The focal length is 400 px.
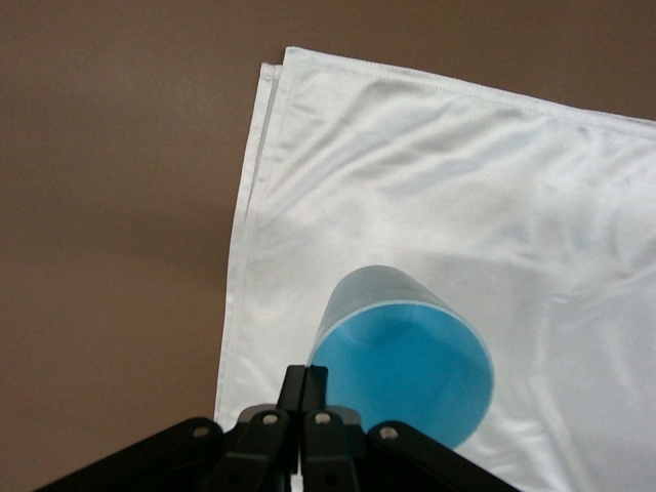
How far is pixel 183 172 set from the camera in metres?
0.336

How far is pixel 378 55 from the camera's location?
306mm

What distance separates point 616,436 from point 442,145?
31.7 cm

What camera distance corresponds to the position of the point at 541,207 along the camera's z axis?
1.064 feet

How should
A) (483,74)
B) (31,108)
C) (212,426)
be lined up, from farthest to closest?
1. (31,108)
2. (483,74)
3. (212,426)

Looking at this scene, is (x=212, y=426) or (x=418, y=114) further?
(x=418, y=114)

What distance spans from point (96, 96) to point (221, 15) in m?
0.124

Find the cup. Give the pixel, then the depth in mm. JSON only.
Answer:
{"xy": [410, 354], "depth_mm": 228}

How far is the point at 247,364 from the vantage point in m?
0.372

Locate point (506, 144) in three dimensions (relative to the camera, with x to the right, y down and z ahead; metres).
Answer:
(0.140, -0.085, 0.314)

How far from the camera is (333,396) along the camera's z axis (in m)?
0.197

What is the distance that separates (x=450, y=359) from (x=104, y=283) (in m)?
0.316

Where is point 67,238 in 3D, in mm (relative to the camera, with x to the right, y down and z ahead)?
(-238, -11, 355)

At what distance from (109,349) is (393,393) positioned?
30.0cm

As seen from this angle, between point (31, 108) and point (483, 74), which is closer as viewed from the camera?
point (483, 74)

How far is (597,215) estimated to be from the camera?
1.061 ft

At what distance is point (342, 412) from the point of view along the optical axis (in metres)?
0.134

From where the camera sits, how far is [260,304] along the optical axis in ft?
1.174
